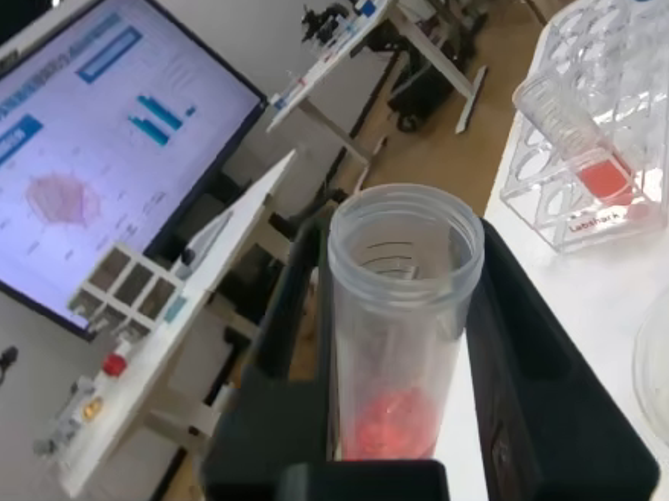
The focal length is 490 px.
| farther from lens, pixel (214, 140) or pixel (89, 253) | pixel (214, 140) |
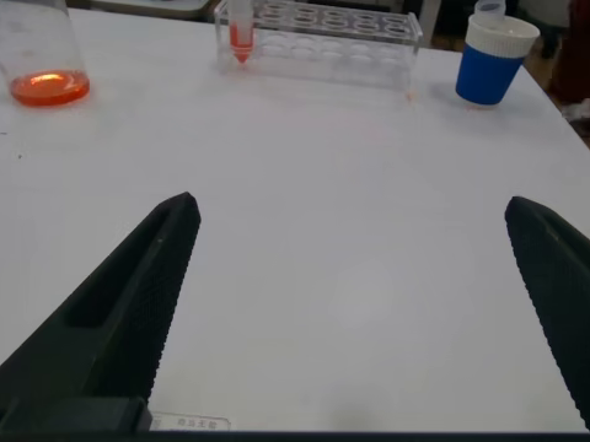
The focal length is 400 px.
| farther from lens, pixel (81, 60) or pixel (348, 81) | pixel (348, 81) |
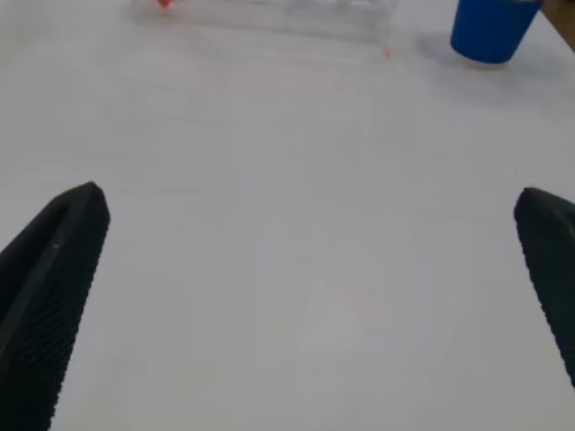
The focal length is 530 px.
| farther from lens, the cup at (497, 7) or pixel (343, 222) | the cup at (497, 7) |
